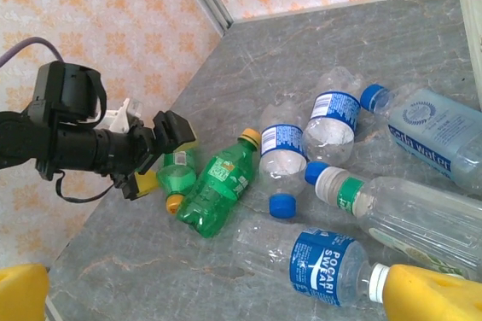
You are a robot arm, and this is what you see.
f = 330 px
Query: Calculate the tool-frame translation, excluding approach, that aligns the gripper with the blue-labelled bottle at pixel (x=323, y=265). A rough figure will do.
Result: It's 9 cm to the right and 14 cm down in the gripper's frame.
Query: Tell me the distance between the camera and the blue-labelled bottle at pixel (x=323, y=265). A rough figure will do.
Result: Roughly 29 cm from the viewpoint.
